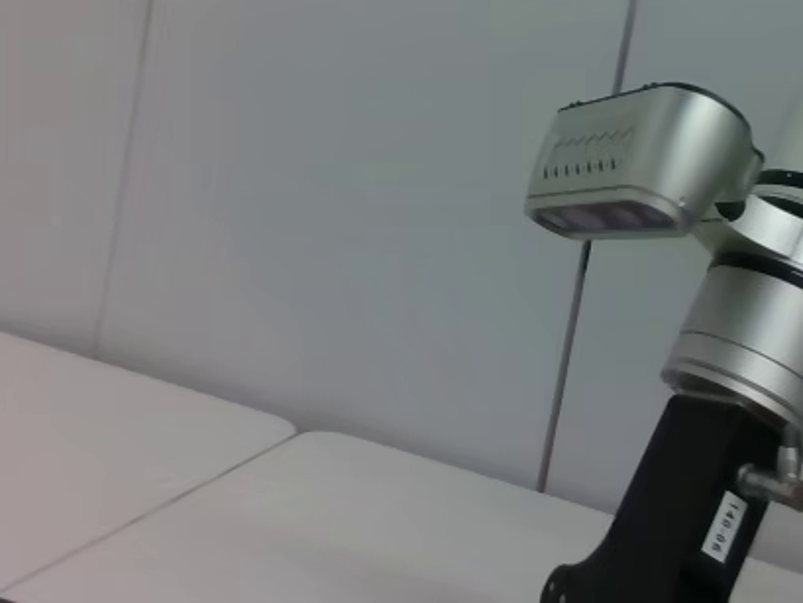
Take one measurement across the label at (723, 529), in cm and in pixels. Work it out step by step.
Actual size ≈ 2.3 cm
Edge pixels: (712, 557), (738, 497)
Size in the image = sqrt((738 - 712)^2 + (557 - 497)^2) = 65 px
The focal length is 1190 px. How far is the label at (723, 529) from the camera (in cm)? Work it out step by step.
Depth = focal length * actual size / size in the image = 1190 * 2.3 / 65 = 42.1 cm
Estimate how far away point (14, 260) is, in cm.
97.9
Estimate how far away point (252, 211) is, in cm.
91.3
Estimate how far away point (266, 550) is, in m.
0.679
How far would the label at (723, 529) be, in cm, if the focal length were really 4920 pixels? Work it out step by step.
Depth = focal length * actual size / size in the image = 4920 * 2.3 / 65 = 174.1 cm
